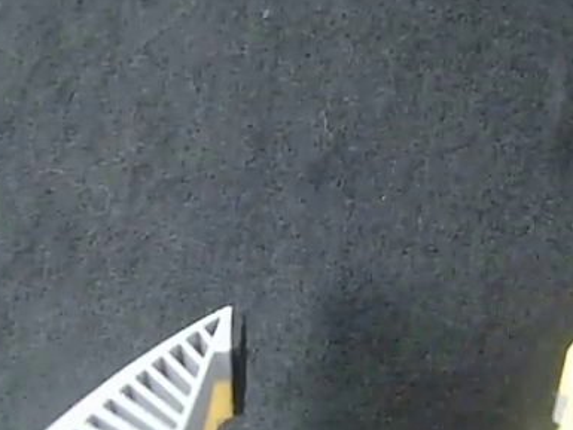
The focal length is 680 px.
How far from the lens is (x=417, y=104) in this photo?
0.158m

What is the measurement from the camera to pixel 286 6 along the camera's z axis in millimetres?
169

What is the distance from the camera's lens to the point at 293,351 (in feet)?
0.490

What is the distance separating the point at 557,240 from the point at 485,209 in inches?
0.63

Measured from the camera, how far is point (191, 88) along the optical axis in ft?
0.549

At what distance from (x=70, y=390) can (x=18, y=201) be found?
0.049 meters

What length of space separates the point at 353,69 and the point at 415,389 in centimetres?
7.5

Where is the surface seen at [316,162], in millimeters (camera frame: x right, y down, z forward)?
(7, -12, 158)

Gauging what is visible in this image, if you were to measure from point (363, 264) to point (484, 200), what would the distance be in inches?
1.18

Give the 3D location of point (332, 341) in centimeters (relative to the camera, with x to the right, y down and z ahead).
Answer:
(1.0, 2.8, 14.9)

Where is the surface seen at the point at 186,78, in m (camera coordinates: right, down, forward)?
(-0.025, -0.034, 0.168)

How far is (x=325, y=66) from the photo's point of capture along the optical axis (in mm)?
164

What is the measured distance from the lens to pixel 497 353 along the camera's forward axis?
0.143 m

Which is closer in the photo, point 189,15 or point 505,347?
point 505,347

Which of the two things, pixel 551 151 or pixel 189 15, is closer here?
pixel 551 151

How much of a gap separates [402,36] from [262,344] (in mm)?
79

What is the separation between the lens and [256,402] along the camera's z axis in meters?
0.148

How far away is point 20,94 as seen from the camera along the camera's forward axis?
174 millimetres

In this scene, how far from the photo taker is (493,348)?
0.471 ft

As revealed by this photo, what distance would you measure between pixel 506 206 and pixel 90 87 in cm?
10.5
